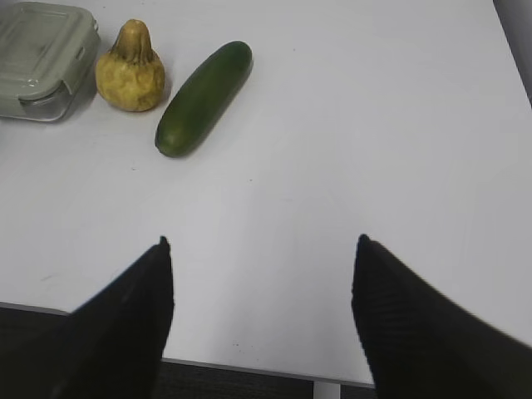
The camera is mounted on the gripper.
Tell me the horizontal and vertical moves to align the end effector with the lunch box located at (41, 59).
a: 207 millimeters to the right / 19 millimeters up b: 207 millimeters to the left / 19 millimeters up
b
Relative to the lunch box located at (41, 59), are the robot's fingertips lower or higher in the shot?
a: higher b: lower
b
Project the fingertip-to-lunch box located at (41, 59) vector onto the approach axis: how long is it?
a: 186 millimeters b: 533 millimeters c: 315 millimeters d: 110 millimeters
c
